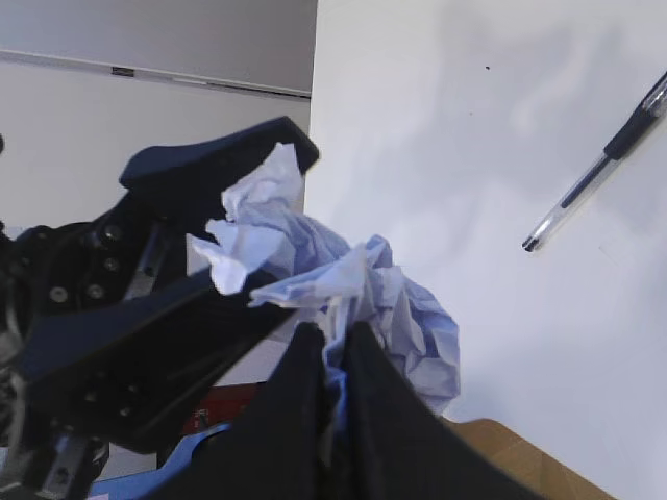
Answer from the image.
The depth of the paper at (388, 304) is 122 millimeters.
Measured from the camera, the spot at (232, 448) is 70 millimeters away.
Between the spot at (560, 329) and the spot at (152, 60), the one lying at greater depth is the spot at (152, 60).
When the spot at (162, 245) and the spot at (591, 404) are compared by camera distance, the farther is the spot at (591, 404).
As the crow flies, the spot at (616, 342) to the paper at (388, 304) is 228 millimeters.
The spot at (542, 464) has a depth from the camera of 333 millimeters.
In this image, the depth of the spot at (616, 342) is roughly 291 millimeters.
Straight-line distance, the spot at (591, 404) to the spot at (152, 60): 1158 millimeters.
